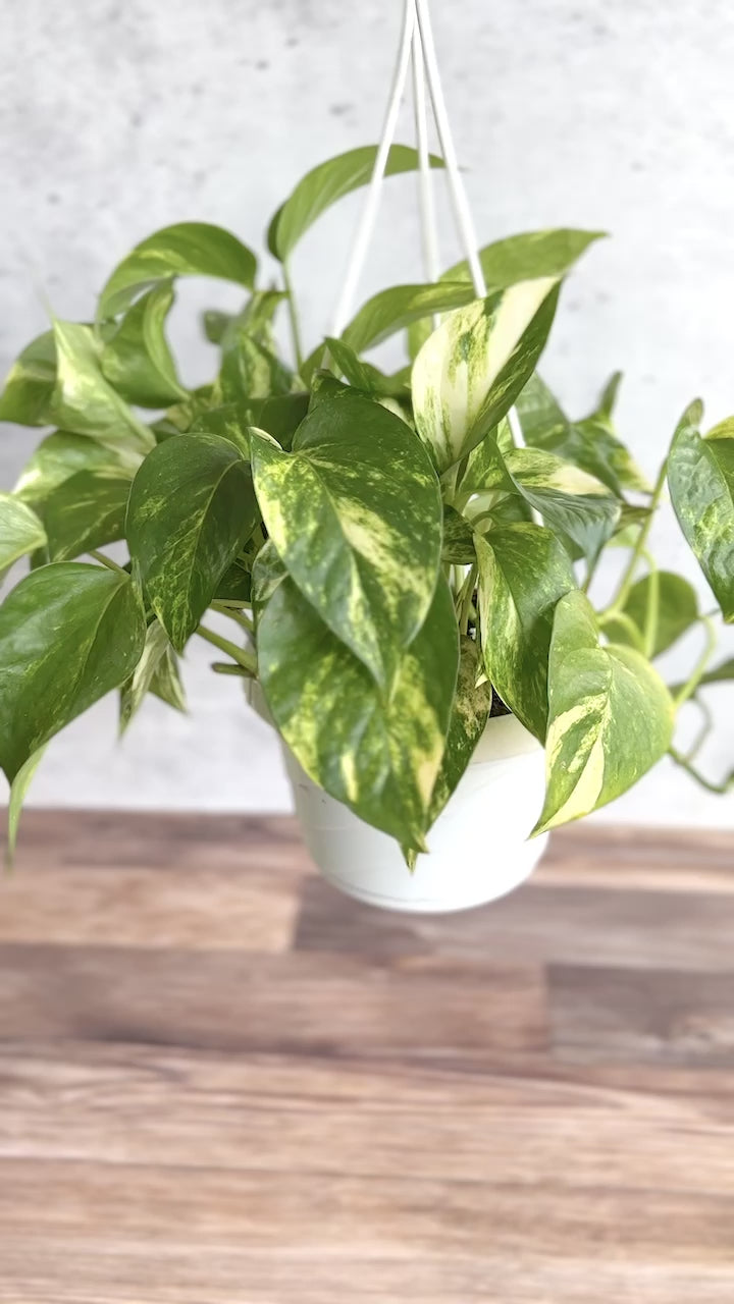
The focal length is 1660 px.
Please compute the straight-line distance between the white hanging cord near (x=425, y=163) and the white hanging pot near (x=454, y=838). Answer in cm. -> Around 36.4 cm.
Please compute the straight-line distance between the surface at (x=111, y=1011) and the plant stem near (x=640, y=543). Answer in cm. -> Around 51.8 cm.
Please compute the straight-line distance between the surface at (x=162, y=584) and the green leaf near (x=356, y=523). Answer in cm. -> Around 10.5 cm.
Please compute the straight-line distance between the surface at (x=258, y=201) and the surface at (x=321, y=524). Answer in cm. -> Around 52.7 cm.
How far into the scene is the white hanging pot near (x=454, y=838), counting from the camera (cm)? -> Looks like 89.2 cm.
